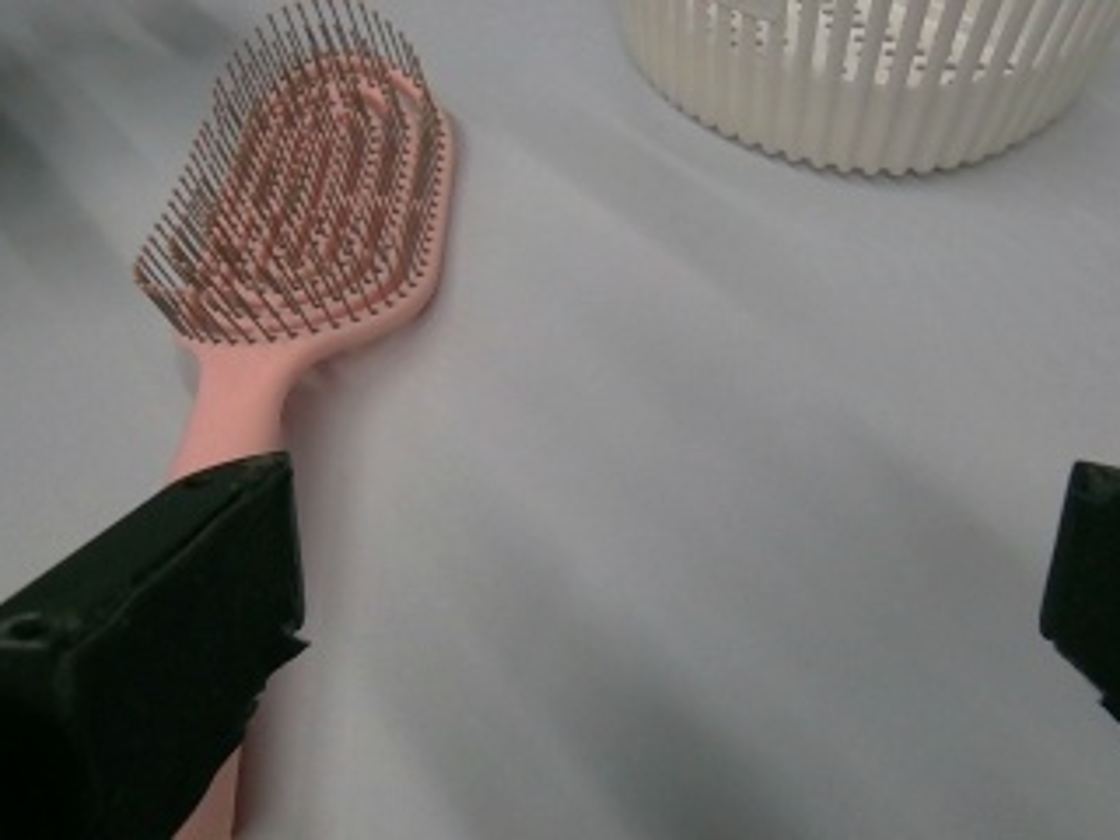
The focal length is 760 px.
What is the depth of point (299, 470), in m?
0.180
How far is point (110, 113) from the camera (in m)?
0.270
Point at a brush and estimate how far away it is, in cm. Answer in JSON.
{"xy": [288, 264], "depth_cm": 19.7}
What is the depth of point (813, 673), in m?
0.143
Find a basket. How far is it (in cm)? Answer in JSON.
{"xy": [869, 85], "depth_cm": 18.7}
